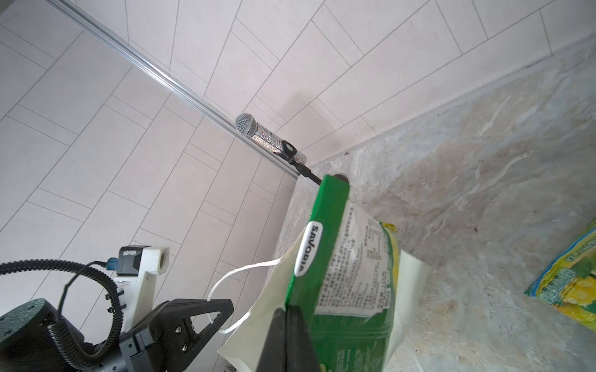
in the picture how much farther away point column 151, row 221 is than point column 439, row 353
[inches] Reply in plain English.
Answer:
That's about 13.8 inches.
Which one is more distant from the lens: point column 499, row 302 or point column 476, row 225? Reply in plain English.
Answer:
Point column 476, row 225 is the farther one.
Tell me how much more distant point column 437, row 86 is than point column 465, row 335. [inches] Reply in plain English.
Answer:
Depth difference is 6.8 inches.
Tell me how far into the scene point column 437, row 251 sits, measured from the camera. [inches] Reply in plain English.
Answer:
It's about 14.1 inches away.
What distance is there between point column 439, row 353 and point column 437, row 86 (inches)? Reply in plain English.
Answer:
About 18.8 inches apart.
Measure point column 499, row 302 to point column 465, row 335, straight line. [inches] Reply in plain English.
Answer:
Around 2.4 inches, point to point.
